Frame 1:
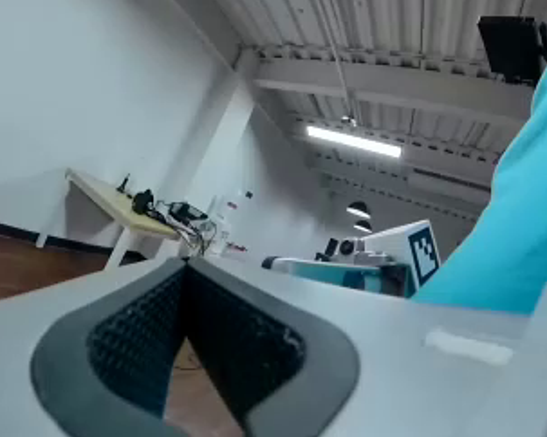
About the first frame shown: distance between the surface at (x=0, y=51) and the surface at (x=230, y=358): 2285 mm.
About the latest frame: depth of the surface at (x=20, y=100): 1257 mm.
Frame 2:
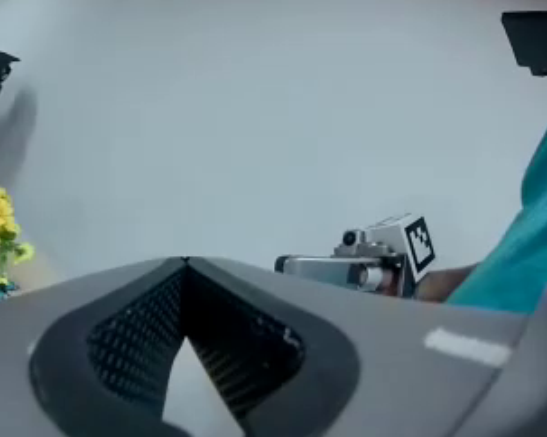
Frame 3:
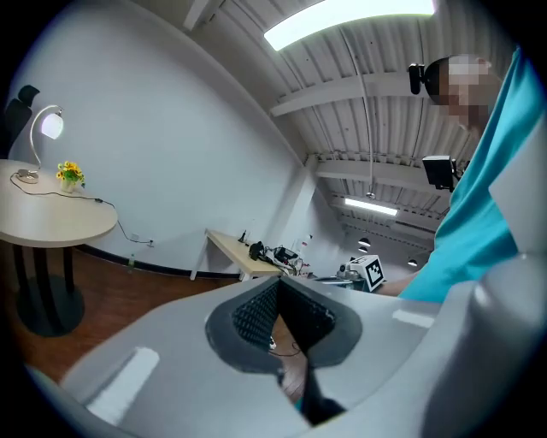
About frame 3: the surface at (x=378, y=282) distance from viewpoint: 247 mm.
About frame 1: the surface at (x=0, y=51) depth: 979 mm.
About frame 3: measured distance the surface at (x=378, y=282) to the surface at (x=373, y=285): 18 mm.
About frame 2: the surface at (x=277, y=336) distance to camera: 72 mm.
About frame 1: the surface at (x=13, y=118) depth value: 1263 mm.
